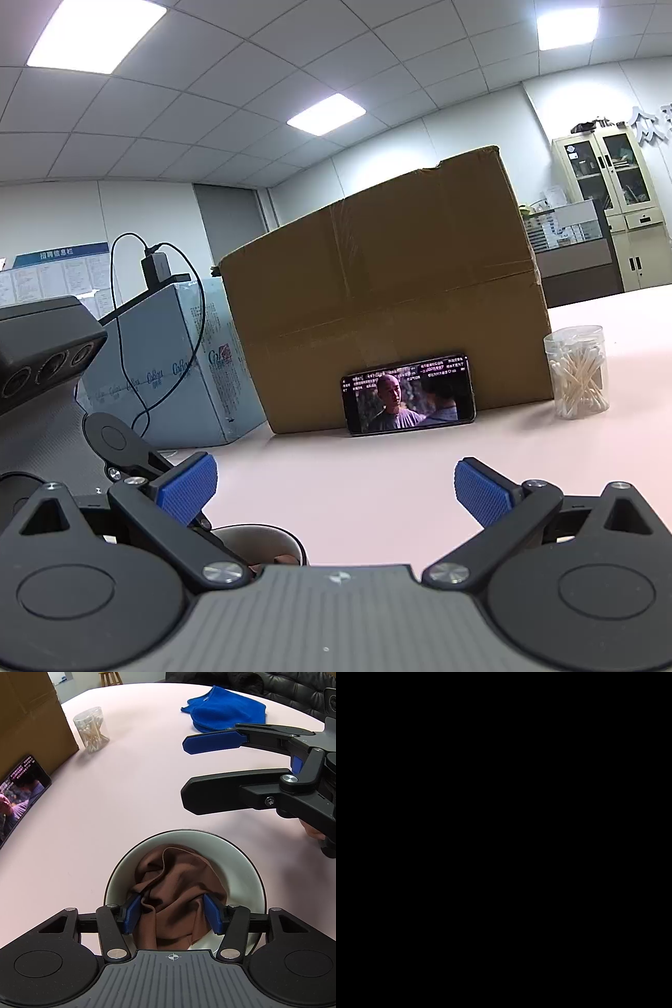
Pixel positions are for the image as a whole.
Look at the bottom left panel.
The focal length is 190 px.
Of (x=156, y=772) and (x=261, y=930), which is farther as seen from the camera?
(x=156, y=772)

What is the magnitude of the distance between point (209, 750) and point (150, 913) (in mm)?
149

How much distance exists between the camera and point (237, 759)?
26.8cm

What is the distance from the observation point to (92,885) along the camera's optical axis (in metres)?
0.186

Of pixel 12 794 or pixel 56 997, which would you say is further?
pixel 12 794

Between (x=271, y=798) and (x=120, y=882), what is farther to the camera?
(x=120, y=882)

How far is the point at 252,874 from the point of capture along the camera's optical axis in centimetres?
11.5

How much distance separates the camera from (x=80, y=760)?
316 millimetres

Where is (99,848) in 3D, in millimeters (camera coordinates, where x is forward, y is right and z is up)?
(209, -78, -8)

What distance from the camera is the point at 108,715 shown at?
427 millimetres

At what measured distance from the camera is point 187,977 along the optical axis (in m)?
0.046

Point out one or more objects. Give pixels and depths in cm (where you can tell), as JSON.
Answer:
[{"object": "bowl", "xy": [246, 869], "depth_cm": 11.9}, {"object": "pink table", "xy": [135, 788], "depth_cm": 25.2}, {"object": "brown cloth", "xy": [177, 889], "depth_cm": 12.7}, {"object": "blue towel", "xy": [225, 710], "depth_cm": 31.9}, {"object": "phone", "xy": [10, 801]}, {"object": "box", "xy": [14, 718]}]

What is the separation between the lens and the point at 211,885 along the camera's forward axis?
12.8cm

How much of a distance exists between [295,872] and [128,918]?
0.170m

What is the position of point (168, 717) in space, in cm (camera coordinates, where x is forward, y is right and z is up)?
(36.9, -0.1, 27.4)

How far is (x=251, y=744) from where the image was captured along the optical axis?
151 millimetres
